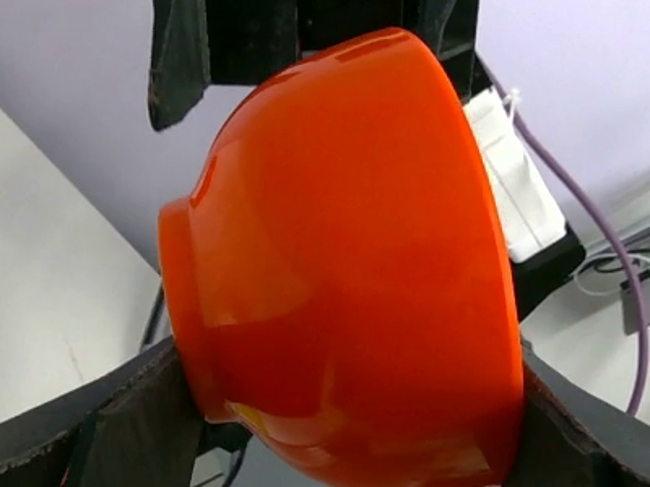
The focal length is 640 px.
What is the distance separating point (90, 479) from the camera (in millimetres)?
88

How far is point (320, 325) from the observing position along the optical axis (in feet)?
0.353

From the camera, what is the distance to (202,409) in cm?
13.3

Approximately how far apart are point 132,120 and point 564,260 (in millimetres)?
539

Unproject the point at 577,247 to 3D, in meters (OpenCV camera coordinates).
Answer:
(0.207, 0.003, 0.506)

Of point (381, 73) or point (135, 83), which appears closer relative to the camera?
point (381, 73)

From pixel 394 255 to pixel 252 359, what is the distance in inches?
1.30

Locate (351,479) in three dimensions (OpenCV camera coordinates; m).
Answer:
(0.005, 0.046, 0.121)

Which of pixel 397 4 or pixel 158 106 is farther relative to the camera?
pixel 397 4

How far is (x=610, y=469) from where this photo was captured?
7.1 cm

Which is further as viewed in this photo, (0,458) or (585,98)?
(585,98)

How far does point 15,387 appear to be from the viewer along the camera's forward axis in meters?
0.552

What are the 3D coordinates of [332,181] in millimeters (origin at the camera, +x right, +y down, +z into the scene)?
(1, -11, 110)

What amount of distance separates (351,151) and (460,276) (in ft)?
0.093

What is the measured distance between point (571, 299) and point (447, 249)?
40.23 inches

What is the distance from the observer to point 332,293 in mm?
106

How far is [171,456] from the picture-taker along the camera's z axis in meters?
0.120

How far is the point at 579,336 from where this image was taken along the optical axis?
1.092 metres

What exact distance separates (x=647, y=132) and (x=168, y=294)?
90.8 cm

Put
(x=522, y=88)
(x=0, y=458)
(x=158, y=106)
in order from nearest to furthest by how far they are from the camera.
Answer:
(x=0, y=458)
(x=158, y=106)
(x=522, y=88)

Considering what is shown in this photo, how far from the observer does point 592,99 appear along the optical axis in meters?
0.840

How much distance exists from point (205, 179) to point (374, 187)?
0.041 meters

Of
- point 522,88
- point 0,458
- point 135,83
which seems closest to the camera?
point 0,458
